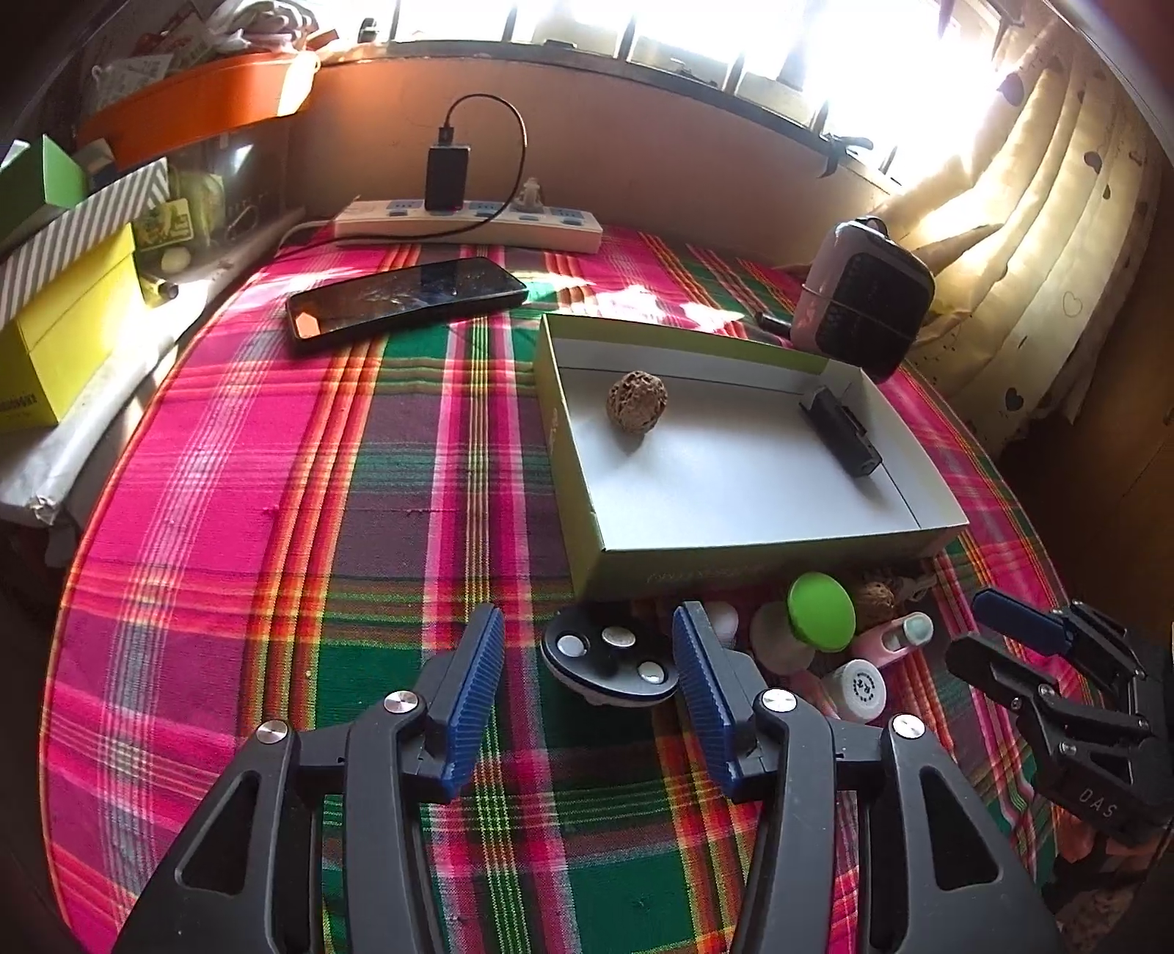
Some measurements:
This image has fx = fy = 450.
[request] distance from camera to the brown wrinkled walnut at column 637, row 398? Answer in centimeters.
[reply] 21 centimeters.
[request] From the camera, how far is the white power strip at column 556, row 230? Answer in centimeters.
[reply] About 36 centimeters from the camera.
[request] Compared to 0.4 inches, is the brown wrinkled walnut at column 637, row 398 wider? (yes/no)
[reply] Yes
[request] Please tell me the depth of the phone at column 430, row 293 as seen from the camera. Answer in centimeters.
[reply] Looks like 26 centimeters.
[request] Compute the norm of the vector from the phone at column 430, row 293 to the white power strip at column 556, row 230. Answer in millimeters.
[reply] Just about 170 millimeters.
